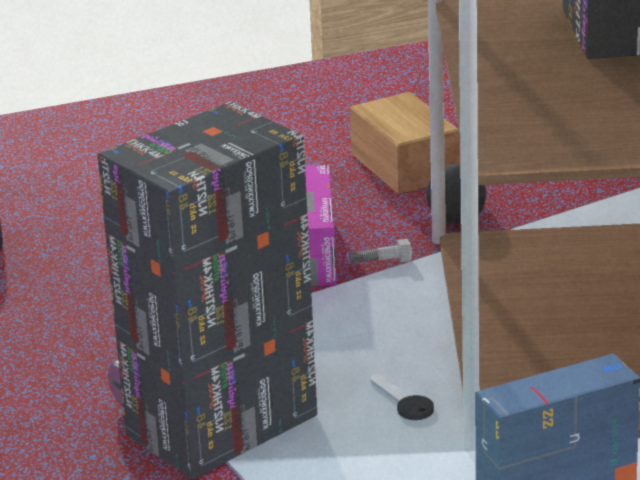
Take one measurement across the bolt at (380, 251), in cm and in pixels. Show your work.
True size ≈ 4.1 cm
Edges: (346, 253), (411, 250)
Size in pixels = √((411 − 346)² + (253 − 250)²) = 65 px
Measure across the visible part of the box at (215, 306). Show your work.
True size ≈ 19.1 cm
Edges: (197, 114), (231, 459)
Size in pixels = √((231 − 197)² + (459 − 114)²) = 347 px
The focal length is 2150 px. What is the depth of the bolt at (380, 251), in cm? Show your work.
Distance = focal length × true size / size in pixels = 2150 × 4.1 / 65 = 135.6 cm
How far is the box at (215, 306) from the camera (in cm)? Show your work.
Distance = focal length × true size / size in pixels = 2150 × 19.1 / 347 = 118.3 cm
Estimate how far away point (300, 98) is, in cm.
160.2
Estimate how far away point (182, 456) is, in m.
1.169
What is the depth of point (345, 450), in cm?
119.0
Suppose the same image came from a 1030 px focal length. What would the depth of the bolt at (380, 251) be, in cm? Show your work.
Distance = focal length × true size / size in pixels = 1030 × 4.1 / 65 = 65.0 cm
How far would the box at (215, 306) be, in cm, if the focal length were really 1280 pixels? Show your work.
Distance = focal length × true size / size in pixels = 1280 × 19.1 / 347 = 70.5 cm
